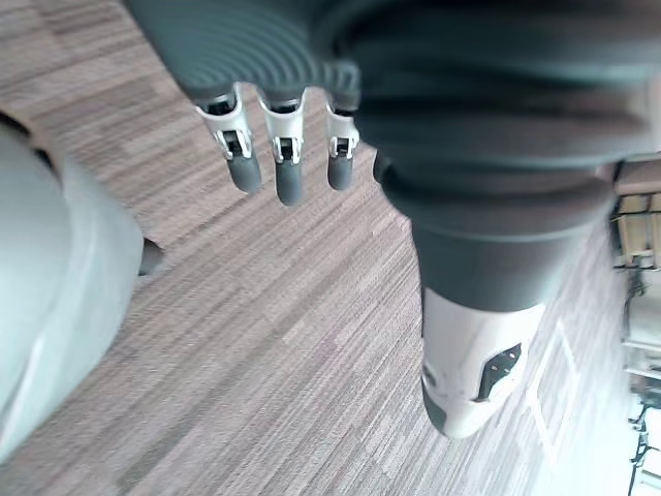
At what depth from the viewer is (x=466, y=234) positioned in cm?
6.8

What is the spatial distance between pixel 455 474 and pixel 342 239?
100.8 cm

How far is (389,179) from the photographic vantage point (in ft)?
0.241

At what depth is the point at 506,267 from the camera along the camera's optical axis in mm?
72

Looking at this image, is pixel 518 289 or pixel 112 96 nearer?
pixel 518 289

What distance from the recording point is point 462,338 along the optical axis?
0.091 metres

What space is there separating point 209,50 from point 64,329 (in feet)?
0.522

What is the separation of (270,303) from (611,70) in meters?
0.673

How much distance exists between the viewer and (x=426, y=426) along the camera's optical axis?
102.6 centimetres

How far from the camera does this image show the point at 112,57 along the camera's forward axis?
51.7 centimetres

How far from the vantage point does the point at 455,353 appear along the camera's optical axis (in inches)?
3.92

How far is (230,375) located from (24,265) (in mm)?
562

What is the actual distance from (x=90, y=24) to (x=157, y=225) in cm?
33.7

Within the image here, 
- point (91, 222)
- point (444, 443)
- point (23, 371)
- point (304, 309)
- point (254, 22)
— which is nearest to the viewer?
point (254, 22)

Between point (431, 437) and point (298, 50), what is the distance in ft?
4.010

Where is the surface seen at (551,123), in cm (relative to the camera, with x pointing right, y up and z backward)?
(3.6, 2.3, -5.3)

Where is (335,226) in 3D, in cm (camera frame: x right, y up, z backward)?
(-0.9, 7.6, -79.2)

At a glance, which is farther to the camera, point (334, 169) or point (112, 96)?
point (112, 96)

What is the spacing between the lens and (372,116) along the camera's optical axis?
2.52 inches

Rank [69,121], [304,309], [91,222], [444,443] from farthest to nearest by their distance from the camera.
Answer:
[444,443], [304,309], [69,121], [91,222]

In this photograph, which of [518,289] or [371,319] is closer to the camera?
[518,289]

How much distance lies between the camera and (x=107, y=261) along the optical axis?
0.189 meters

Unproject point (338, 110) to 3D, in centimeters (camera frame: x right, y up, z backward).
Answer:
(0.0, 6.1, -13.0)
